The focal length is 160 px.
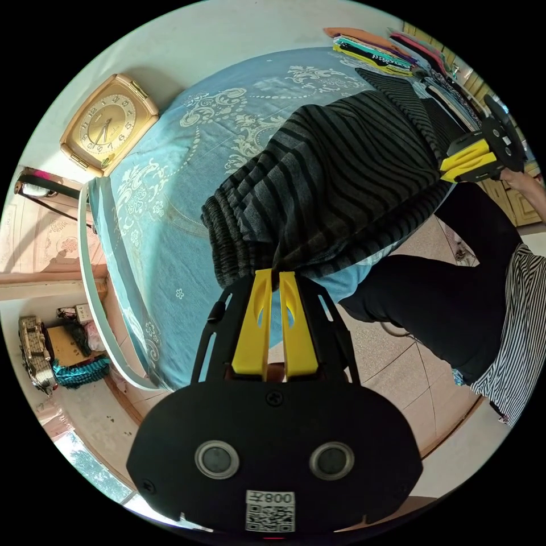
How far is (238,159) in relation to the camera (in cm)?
38.5

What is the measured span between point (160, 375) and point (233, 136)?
0.848m

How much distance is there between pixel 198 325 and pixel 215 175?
433mm

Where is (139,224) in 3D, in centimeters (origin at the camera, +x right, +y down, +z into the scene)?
(-49.4, -18.9, 43.0)

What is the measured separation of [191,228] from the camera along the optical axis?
40.4cm

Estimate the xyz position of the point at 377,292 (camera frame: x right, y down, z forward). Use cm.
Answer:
(25.8, 3.8, 35.9)

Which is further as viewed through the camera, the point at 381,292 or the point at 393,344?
the point at 393,344

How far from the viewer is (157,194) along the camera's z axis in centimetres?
41.9

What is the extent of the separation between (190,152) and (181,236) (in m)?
0.315

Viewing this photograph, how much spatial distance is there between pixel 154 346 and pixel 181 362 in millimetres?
126

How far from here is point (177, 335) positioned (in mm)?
408

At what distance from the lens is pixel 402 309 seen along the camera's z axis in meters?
0.292

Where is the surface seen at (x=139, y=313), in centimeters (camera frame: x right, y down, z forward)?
(-48.8, 13.1, 43.5)

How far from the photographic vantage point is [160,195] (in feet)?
1.371

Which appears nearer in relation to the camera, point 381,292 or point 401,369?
point 381,292

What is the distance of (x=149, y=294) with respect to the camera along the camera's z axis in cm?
42.6

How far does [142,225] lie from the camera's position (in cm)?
42.8

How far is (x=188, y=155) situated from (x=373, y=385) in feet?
5.944

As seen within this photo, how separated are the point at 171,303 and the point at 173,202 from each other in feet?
1.040

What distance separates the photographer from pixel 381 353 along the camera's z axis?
3.239 ft

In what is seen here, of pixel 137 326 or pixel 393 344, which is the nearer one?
pixel 137 326
